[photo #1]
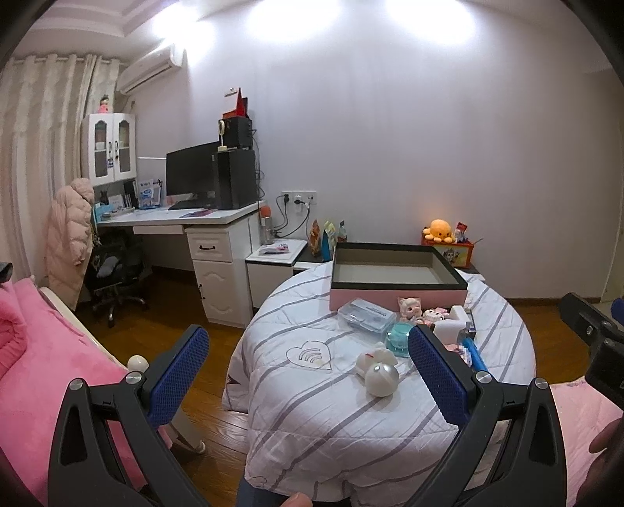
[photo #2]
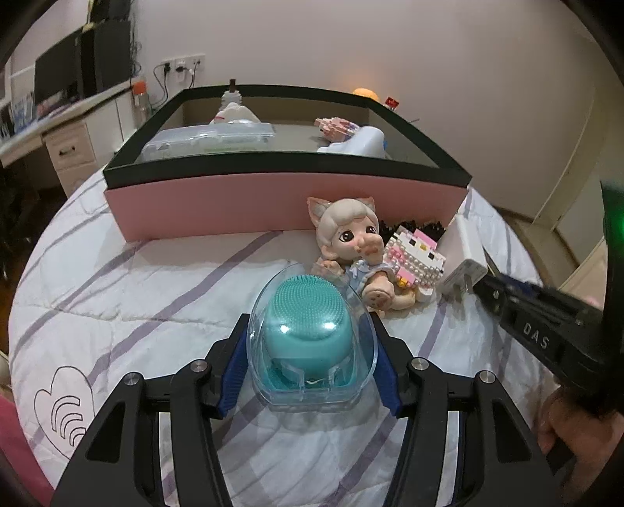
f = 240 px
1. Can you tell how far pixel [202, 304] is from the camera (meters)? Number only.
0.121
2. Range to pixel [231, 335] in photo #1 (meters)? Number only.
1.417
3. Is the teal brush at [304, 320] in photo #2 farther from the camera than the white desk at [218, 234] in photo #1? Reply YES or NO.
NO
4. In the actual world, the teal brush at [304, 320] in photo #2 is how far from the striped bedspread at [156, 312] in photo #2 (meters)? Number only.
0.083
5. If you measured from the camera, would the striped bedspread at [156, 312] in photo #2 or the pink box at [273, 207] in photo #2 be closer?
striped bedspread
